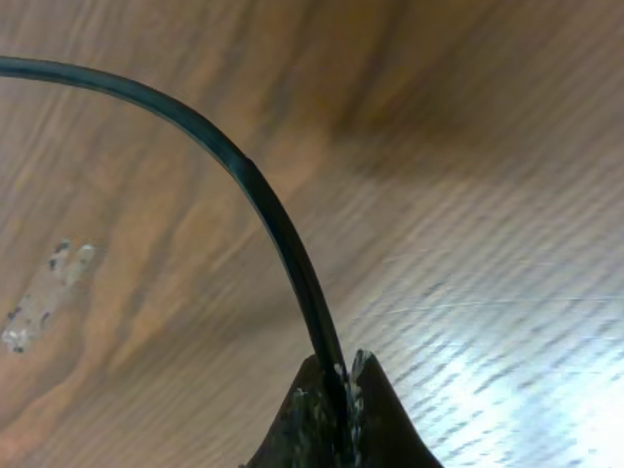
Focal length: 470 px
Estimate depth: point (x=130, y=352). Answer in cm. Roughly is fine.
About 20 centimetres.

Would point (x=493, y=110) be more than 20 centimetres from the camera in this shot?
No

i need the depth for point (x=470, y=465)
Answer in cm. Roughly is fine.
Around 16 centimetres.

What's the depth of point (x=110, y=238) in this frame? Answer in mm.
Point (x=110, y=238) sits about 186 millimetres away.

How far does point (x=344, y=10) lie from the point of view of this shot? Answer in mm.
133 millimetres, roughly.

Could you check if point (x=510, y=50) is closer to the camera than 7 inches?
Yes

